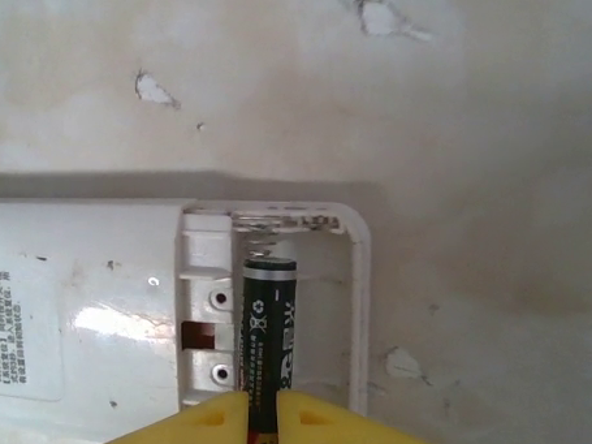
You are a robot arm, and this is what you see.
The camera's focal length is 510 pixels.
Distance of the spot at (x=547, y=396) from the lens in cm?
10.8cm
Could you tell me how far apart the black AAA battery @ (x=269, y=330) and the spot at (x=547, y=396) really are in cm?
6.0cm
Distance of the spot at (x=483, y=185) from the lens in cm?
10.6cm
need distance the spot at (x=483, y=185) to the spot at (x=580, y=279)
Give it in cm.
2.6cm
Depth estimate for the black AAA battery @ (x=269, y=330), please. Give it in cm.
9.5cm
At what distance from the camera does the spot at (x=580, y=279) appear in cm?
10.5cm
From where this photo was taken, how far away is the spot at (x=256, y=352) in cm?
9.6cm
